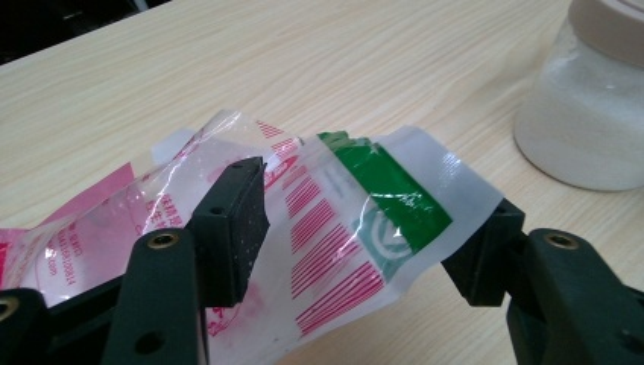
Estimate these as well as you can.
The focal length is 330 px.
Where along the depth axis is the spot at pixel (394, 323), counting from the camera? about 15.5 cm
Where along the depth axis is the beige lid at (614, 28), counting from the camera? about 13.0 cm
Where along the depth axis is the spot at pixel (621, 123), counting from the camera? about 14.8 cm
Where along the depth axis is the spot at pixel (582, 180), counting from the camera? about 18.0 cm
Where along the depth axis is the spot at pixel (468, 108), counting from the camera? about 23.4 cm
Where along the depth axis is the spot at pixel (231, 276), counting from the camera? about 7.8 cm
